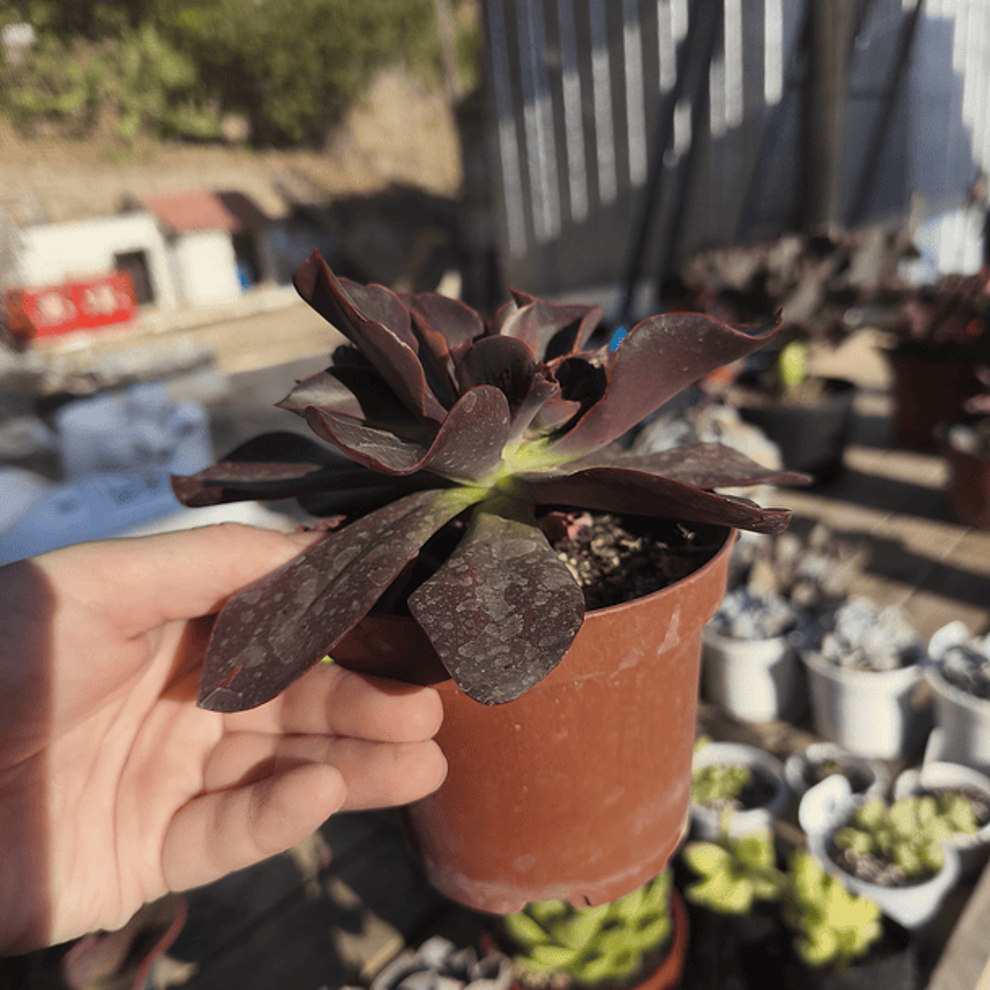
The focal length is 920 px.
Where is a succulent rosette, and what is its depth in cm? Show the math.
Location: (461, 471)
Opposite edges: (218, 617), (768, 335)
Span in the image = √((768 − 218)² + (617 − 335)²) = 618 px
Actual span ≈ 16.1 cm
Distance from the camera = focal length × actual span ÷ span in the image = 920 × 16.1 ÷ 618 = 24.0 cm
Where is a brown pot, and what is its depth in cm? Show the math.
Location: (562, 755)
Opposite edges: (426, 872), (734, 534)
Span in the image = √((734 − 426)² + (872 − 534)²) = 457 px
Actual span ≈ 12.9 cm
Distance from the camera = focal length × actual span ÷ span in the image = 920 × 12.9 ÷ 457 = 26.0 cm
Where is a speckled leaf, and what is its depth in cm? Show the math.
Location: (315, 599)
Opposite edges: (198, 700), (461, 489)
Span in the image = √((461 − 198)² + (700 − 489)²) = 337 px
Actual span ≈ 8.3 cm
Distance from the camera = focal length × actual span ÷ span in the image = 920 × 8.3 ÷ 337 = 22.7 cm
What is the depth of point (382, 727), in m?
0.248
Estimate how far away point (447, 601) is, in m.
0.214
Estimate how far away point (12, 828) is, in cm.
28.2
